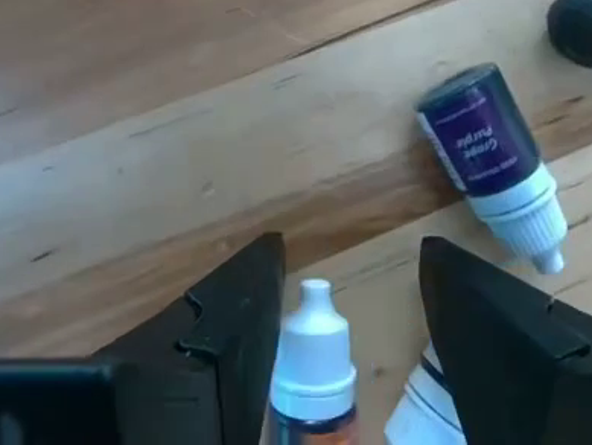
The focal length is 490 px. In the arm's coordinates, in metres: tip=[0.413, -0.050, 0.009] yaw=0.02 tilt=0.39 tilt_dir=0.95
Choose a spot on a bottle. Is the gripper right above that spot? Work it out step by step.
Bottle: at (314, 352)
Going straight down, the gripper lands at: (360, 261)
Gap right in the picture ≈ -0.012 m
Gap up in the picture ≈ -0.017 m
Picture right, in the arm's axes = (cos(yaw), sin(yaw)) = (cos(0.02), sin(0.02)) = (1.000, 0.020)
Picture up, in the arm's axes = (-sin(yaw), cos(yaw)) = (-0.020, 1.000)
Move = gap right × picture right + gap up × picture up = -0.012 × (1.000, 0.020) + (-0.017) × (-0.020, 1.000) = (-0.012, -0.017) m
Target = tip + move = (0.413, -0.050) + (-0.012, -0.017) = (0.401, -0.067) m
Length of the move = √((-0.012)² + (-0.017)²) = 0.021 m
Lined up (within 0.02 m)? 0.021 ≥ 0.02, so no
